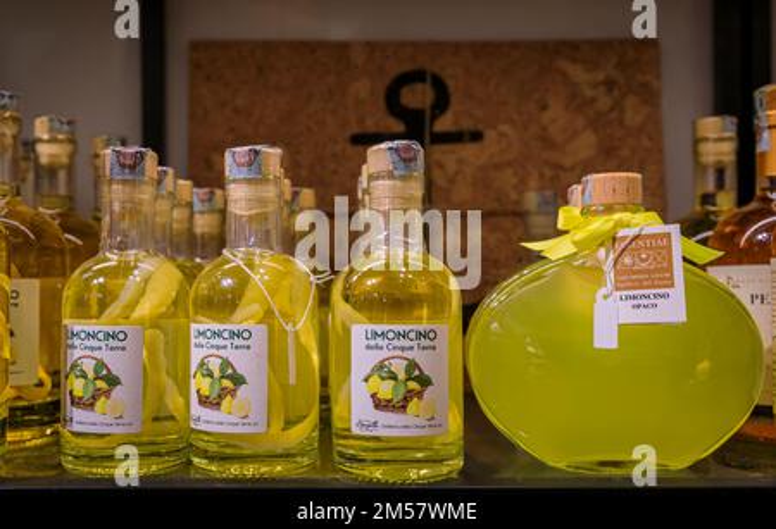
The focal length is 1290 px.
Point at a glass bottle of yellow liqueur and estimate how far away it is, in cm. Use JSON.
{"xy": [395, 340], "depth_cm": 81.6}
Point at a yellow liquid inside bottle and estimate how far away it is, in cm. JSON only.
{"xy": [613, 383], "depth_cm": 84.5}
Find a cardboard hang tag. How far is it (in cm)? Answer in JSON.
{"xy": [640, 283], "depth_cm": 83.6}
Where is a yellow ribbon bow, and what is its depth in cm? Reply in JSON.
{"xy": [606, 233], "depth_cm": 84.7}
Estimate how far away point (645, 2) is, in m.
1.132
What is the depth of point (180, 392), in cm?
88.5
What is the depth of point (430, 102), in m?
1.193
